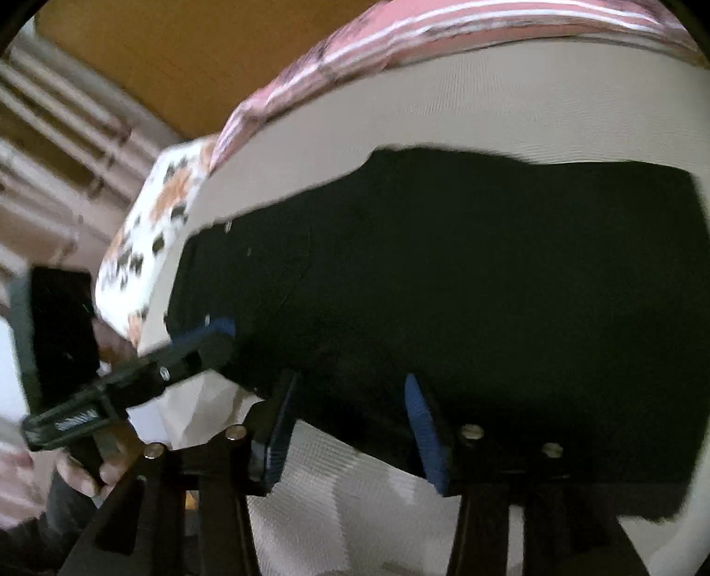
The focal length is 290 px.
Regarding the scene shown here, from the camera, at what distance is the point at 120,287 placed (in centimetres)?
62.4

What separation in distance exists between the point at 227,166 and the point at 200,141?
0.769 feet

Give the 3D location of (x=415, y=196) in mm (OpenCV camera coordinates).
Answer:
(48, -72, 219)

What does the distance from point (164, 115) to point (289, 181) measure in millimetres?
912

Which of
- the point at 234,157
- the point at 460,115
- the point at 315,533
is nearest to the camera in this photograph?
the point at 315,533

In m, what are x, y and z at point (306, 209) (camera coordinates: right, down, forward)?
(-0.049, -0.081, 0.289)

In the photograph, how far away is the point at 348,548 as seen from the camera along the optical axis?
154mm

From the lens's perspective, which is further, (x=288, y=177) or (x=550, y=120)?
(x=288, y=177)

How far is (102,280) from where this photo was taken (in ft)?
2.24

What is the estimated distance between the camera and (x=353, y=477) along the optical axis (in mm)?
177

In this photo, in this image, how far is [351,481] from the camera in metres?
0.18

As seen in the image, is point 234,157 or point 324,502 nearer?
point 324,502

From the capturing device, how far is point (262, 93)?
0.49 meters

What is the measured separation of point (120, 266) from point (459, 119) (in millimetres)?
903

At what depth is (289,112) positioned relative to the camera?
0.51 metres

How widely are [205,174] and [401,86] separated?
555 mm

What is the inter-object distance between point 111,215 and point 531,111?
123.3 centimetres

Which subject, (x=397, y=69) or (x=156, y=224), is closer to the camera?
(x=397, y=69)

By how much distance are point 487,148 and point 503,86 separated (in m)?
0.11

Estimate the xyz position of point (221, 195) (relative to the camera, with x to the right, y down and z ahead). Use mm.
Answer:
(-283, -202, 555)

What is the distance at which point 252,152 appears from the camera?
0.55 meters

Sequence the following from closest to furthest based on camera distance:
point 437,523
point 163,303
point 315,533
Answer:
point 437,523 < point 315,533 < point 163,303

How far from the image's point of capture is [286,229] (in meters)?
0.29
